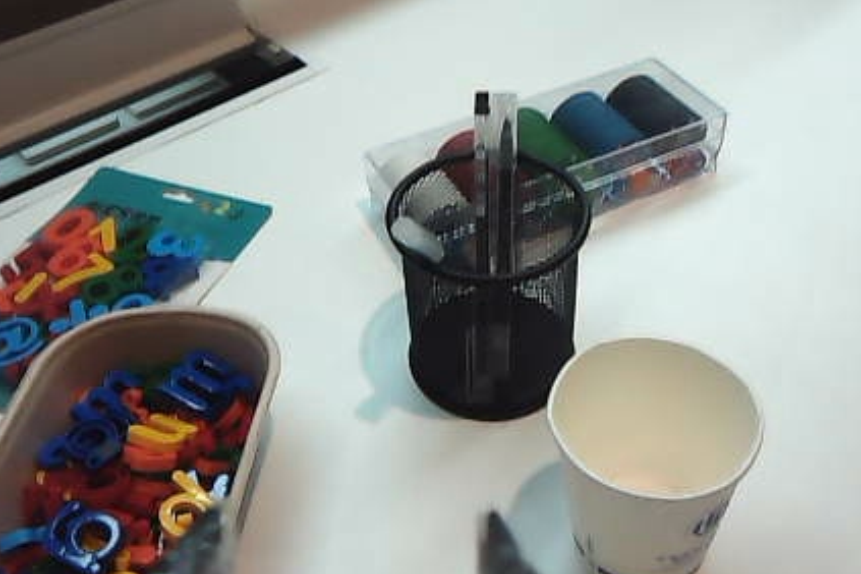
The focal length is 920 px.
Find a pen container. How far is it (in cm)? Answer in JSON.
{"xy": [489, 328], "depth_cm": 40.2}
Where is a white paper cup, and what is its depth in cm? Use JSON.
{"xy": [656, 424], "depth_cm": 38.0}
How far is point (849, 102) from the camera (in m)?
0.62
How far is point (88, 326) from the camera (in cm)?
43.2
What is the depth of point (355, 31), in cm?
73.4
